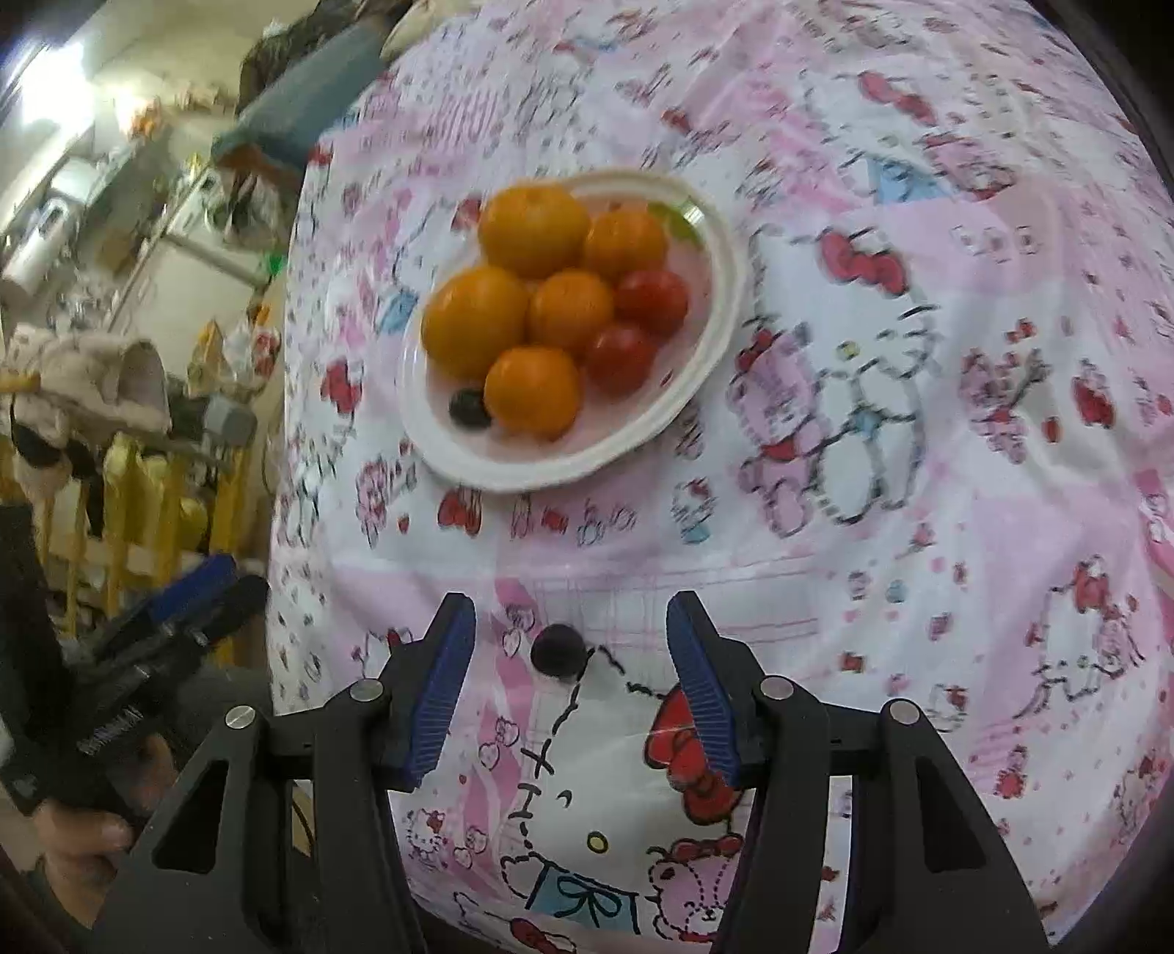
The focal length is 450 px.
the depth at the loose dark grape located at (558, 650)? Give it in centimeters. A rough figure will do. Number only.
18
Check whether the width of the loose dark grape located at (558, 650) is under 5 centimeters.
yes
